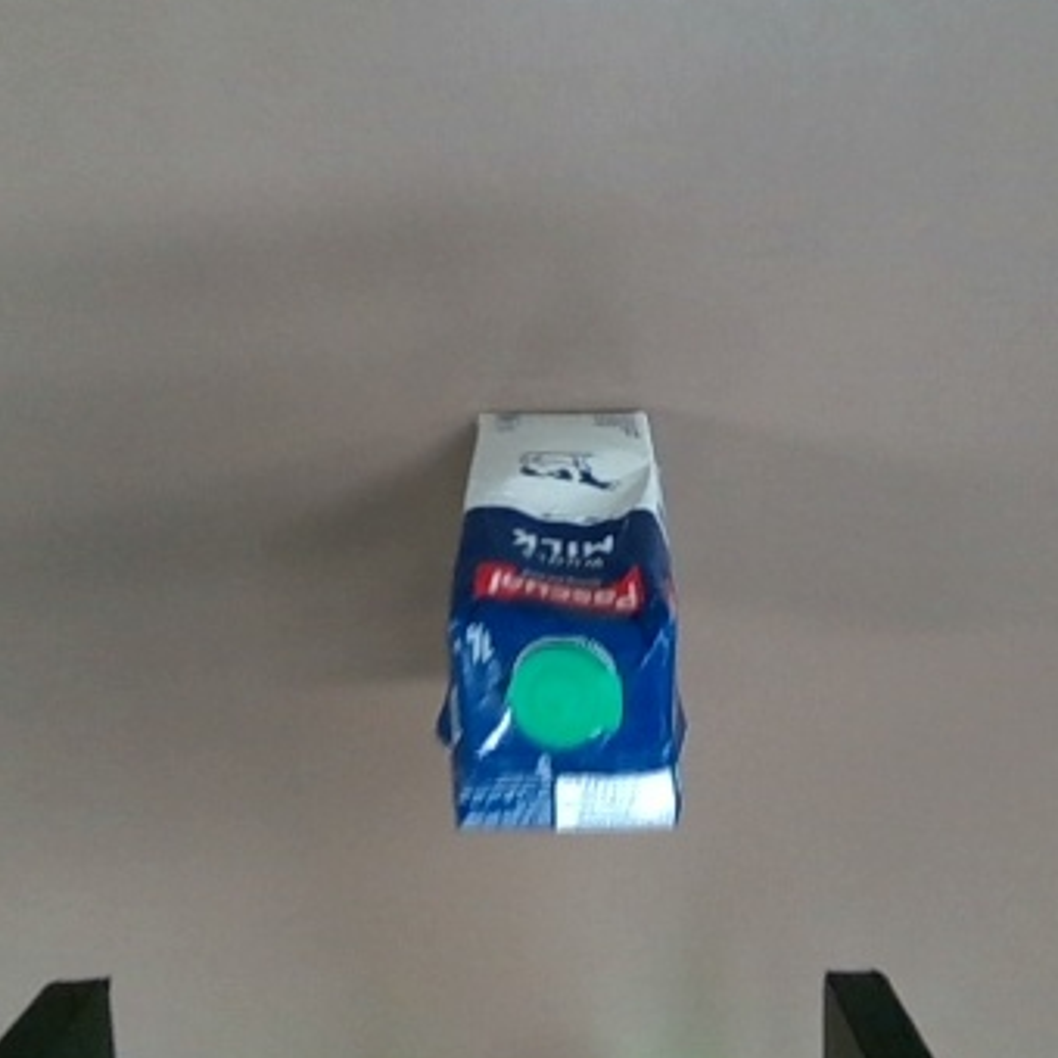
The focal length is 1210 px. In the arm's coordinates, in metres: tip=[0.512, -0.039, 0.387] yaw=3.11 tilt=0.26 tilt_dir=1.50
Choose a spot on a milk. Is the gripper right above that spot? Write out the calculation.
Milk: pixel (564, 620)
Spot straight below the gripper: (523, 358)
Gap right in the picture ≈ 0.015 m
Gap up in the picture ≈ -0.040 m
Picture right, in the arm's axes = (cos(yaw), sin(yaw)) = (cos(3.11), sin(3.11)) = (-1.000, 0.032)
Picture up, in the arm's axes = (-sin(yaw), cos(yaw)) = (-0.032, -1.000)
Move = gap right × picture right + gap up × picture up = 0.015 × (-1.000, 0.032) + (-0.040) × (-0.032, -1.000) = (-0.014, 0.040) m
New position = tip + move = (0.512, -0.039) + (-0.014, 0.040) = (0.498, 0.001) m
Length of the move = √((-0.014)² + 0.040²) = 0.042 m
Lined up (within 0.02 m)? 0.042 ≥ 0.02, so no
